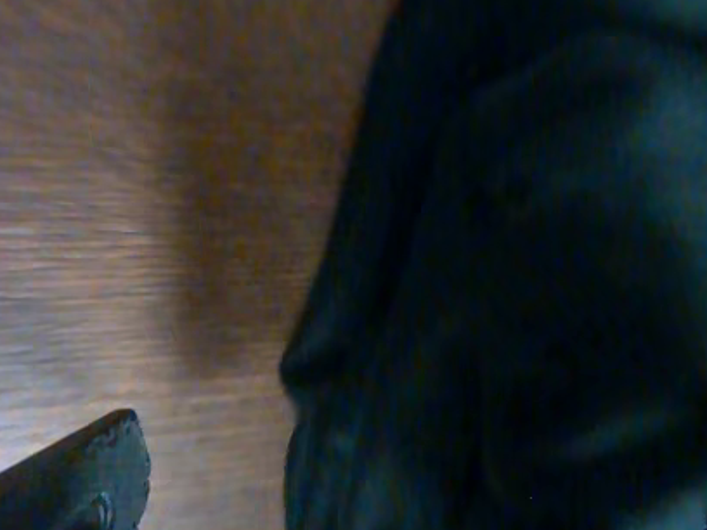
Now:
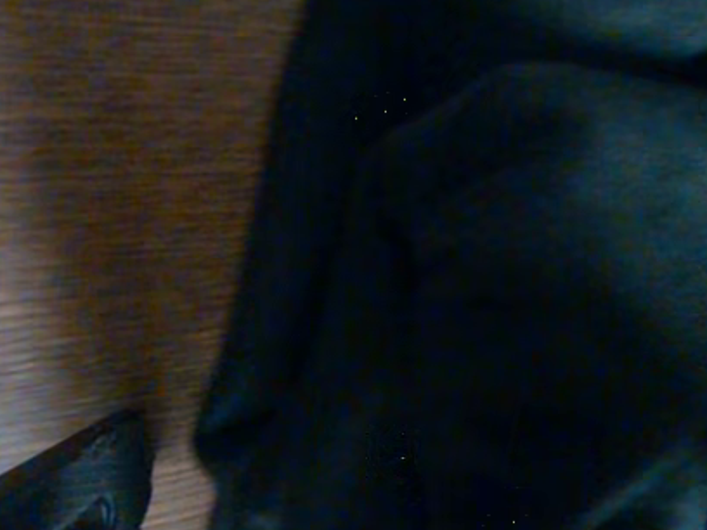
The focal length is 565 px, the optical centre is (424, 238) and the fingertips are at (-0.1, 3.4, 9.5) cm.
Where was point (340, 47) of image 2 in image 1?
[429, 25]
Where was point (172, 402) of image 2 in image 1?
[265, 334]
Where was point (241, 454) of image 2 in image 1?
[322, 381]
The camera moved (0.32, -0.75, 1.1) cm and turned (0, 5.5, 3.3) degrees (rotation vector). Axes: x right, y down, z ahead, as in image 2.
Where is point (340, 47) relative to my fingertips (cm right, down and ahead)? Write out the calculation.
Same point in image 1: (429, 25)
Lens distortion: small, but there's too little parallax to triangulate reliably
Estimated depth ≈ 10.0 cm
Right of the camera = (x − centre x) × depth ÷ focal length = (340 − 424) × 10.0 ÷ 565 = -1.5 cm
Down from the camera = (y − centre y) × depth ÷ focal length = (47 − 238) × 10.0 ÷ 565 = -3.4 cm
Offset = (right, down, depth) − fingertips = (-1.5, -3.4, 10.0) − (-0.1, 3.4, 9.5) = (-1.4, -6.8, 0.5) cm
Would the fingertips close on that exact spot? no
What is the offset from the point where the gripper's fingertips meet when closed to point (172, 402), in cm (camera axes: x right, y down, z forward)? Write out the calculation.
Same point in image 1: (265, 334)
Lens distortion: small
Corrected for the turn = (265, 334) rotated by (0, -5.5, -3.3) degrees = (211, 348)
Disparity in y = 348 − 402 = -54 px
Pixels from centre = 348 − 238 = 110 px
Depth = (focal length × move down − pixels from centre × move ahead) ÷ disparity = (565 × (-0.75) − 110 × 1.1) ÷ (-54) = (-423.75 − 121) ÷ (-54) = -544.75 ÷ (-54) = 10.1 cm
Right of the camera = (x − centre x) × depth ÷ focal length = (172 − 424) × 10.1 ÷ 565 = -4.5 cm
Down from the camera = (y − centre y) × depth ÷ focal length = (402 − 238) × 10.1 ÷ 565 = 2.9 cm
Offset = (right, down, depth) − fingertips = (-4.5, 2.9, 10.1) − (-0.1, 3.4, 9.5) = (-4.4, -0.5, 0.6) cm
Would the fingertips close on that exact spot? maybe
